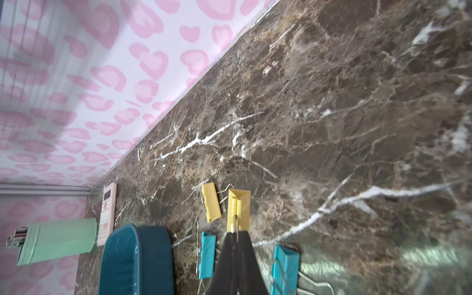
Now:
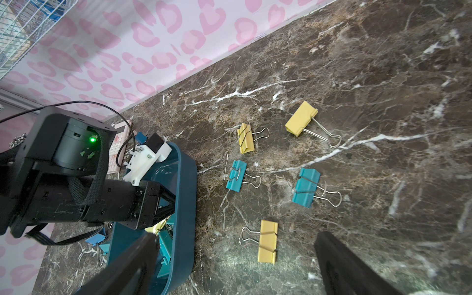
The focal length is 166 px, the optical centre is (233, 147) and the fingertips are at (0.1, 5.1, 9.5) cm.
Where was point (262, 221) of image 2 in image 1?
out of view
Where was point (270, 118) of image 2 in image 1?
[233, 170]
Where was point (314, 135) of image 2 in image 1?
[284, 191]
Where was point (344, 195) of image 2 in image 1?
[337, 290]
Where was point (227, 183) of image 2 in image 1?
[199, 264]
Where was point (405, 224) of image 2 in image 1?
out of view
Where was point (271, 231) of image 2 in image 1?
out of view
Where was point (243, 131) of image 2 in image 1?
[205, 195]
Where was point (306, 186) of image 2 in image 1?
[281, 281]
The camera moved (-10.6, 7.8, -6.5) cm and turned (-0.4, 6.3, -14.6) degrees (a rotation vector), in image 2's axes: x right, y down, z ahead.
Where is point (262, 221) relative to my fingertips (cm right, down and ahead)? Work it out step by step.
Same point in image 1: out of view, so can't triangulate
Estimated depth ≈ 24.3 cm
Right of the camera ≈ 4.2 cm
Down from the camera ≈ 10.1 cm
Offset = (right, down, depth) - fingertips = (4.2, 10.1, 24.3) - (0.1, 5.1, 9.5) = (4.1, 5.0, 14.8) cm
Would the fingertips close on that exact spot? no
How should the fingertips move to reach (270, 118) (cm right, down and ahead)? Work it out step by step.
Same point in image 1: (233, 170)
Lens distortion: small
With the camera's turn undone = (233, 170) rotated by (0.4, -6.3, 14.6) degrees = (209, 166)
Parallax in x = 209 - 270 = -61 px
Pixels from centre = 209 - 233 = -24 px
Depth = (focal length * move right - pixels from centre * move ahead) / parallax = (166 * (-10.6) - (-24) * (-6.5)) / (-61) = (-1759.6 - 156) / (-61) = -1915.6 / (-61) = 31.4 cm
Right of the camera ≈ 7.0 cm
Down from the camera ≈ -5.2 cm
Offset = (right, down, depth) - fingertips = (7.0, -5.2, 31.4) - (0.1, 5.1, 9.5) = (6.9, -10.3, 21.9) cm
Would the fingertips close on that exact spot? no
